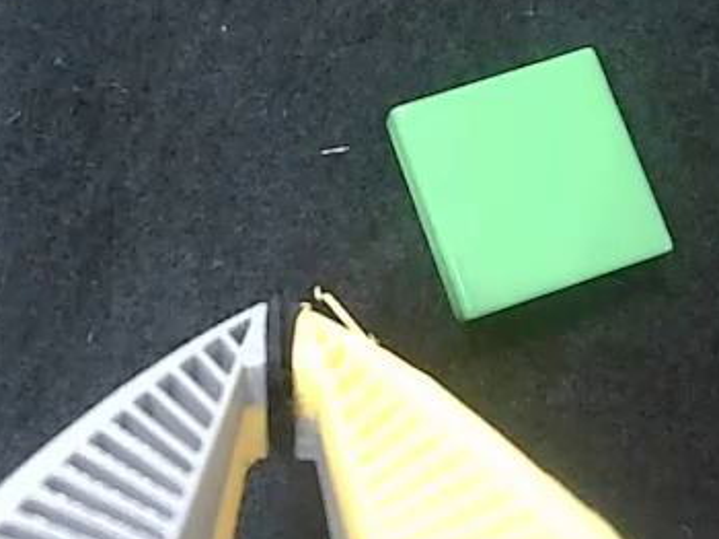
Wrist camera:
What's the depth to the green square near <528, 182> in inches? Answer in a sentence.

The depth at the green square near <528, 182> is 5.7in.

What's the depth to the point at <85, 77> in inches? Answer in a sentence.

The depth at the point at <85, 77> is 5.9in.

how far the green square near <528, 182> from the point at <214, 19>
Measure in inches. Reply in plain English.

Straight-line distance, the green square near <528, 182> to the point at <214, 19>: 2.3in.

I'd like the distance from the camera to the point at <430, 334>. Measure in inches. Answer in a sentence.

The distance between the lens and the point at <430, 334> is 5.9in.

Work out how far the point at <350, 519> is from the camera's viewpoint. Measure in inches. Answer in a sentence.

The point at <350, 519> lies at roughly 3.9in from the camera.

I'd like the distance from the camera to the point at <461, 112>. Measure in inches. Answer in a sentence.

Along the camera's viewing axis, the point at <461, 112> is 5.7in out.

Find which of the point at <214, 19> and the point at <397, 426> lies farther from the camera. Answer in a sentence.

In terms of distance to the camera, between the point at <214, 19> and the point at <397, 426> the larger belongs to the point at <214, 19>.

